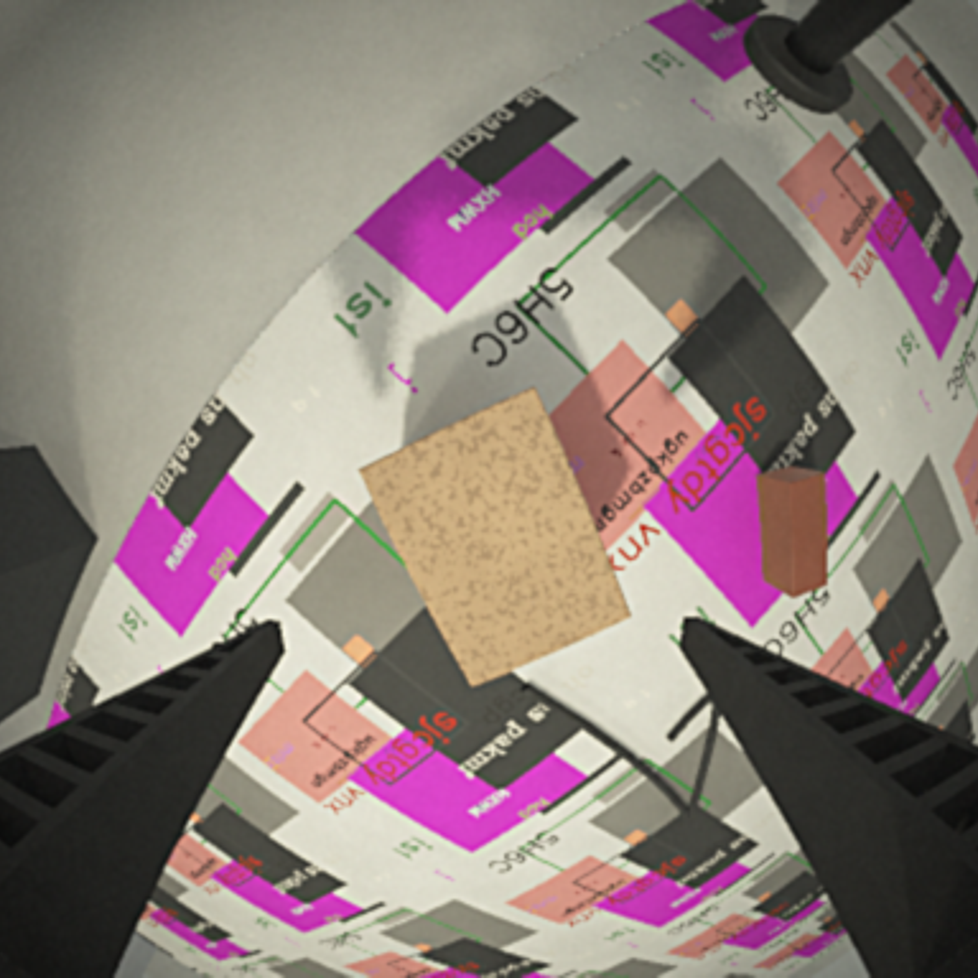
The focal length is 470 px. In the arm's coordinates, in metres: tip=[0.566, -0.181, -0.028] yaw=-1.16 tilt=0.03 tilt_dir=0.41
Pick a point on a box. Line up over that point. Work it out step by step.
Box: pixel (497, 538)
Spot straight below the gripper: (481, 591)
Offset right in the image ≈ 0.005 m
Offset up in the image ≈ 0.019 m
Image right, in the arm's axes = (cos(yaw), sin(yaw)) = (cos(-1.16), sin(-1.16)) = (0.399, -0.917)
Image up, in the arm's axes = (-sin(yaw), cos(yaw)) = (0.917, 0.399)
Move = offset right * image right + offset up * image up = 0.005 * (0.399, -0.917) + 0.019 * (0.917, 0.399) = (0.019, 0.003) m
Target = tip + move = (0.566, -0.181) + (0.019, 0.003) = (0.585, -0.178) m
Length of the move = sqrt(0.019^2 + 0.003^2) = 0.019 m
Lined up before the move (within 0.02 m)? 0.019 < 0.02, so yes
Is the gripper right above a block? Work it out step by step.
Block: pixel (793, 531)
Spot straight below the gripper: (481, 591)
Offset right in the image ≈ 0.158 m
Offset up in the image ≈ 0.004 m
Image right, in the arm's axes = (cos(yaw), sin(yaw)) = (cos(-1.16), sin(-1.16)) = (0.399, -0.917)
Image up, in the arm's axes = (-sin(yaw), cos(yaw)) = (0.917, 0.399)
Move = offset right * image right + offset up * image up = 0.158 * (0.399, -0.917) + 0.004 * (0.917, 0.399) = (0.067, -0.143) m
Target = tip + move = (0.566, -0.181) + (0.067, -0.143) = (0.633, -0.324) m
Length of the move = sqrt(0.067^2 + (-0.143)^2) = 0.158 m
Lined up (within 0.02 m)? 0.158 >= 0.02, so no
